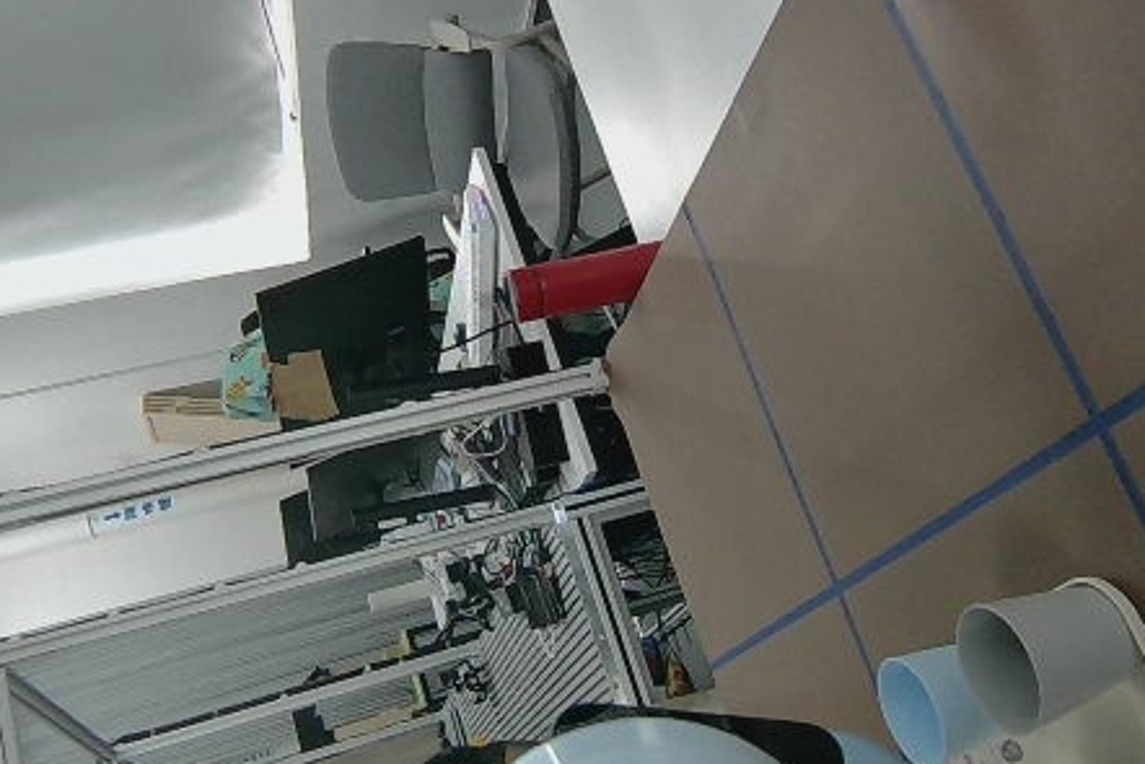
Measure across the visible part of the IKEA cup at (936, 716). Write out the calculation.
Actual size ≈ 6.8 cm
Edge pixels: (905, 656), (956, 755)
Size in pixels = √((956 − 905)² + (755 − 656)²) = 111 px
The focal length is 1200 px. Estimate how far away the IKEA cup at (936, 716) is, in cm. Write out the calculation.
Distance from the camera = focal length × actual size ÷ size in pixels = 1200 × 6.8 ÷ 111 = 73.5 cm
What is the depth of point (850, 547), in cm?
101.1
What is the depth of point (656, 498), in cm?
145.1
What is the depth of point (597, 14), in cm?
155.2
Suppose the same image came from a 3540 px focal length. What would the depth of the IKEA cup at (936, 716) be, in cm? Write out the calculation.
Distance from the camera = focal length × actual size ÷ size in pixels = 3540 × 6.8 ÷ 111 = 216.9 cm
